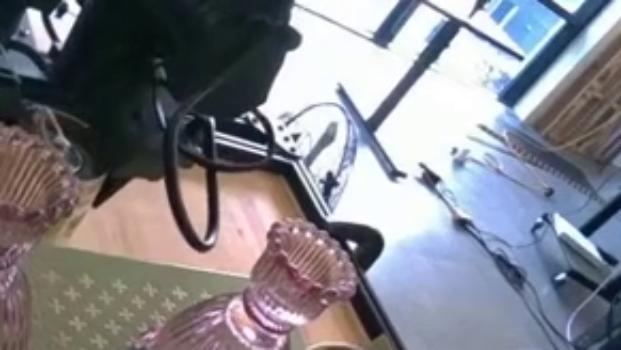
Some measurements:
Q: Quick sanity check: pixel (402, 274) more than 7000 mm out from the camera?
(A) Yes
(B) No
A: B
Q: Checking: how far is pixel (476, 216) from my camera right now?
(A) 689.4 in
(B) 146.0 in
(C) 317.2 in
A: B
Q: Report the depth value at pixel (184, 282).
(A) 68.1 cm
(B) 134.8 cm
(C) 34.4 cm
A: C
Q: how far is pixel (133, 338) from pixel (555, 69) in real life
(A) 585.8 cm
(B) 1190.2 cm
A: A
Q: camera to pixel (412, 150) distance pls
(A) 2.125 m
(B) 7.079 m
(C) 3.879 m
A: C
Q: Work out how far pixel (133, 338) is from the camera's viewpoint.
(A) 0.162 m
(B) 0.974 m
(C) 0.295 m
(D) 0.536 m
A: C
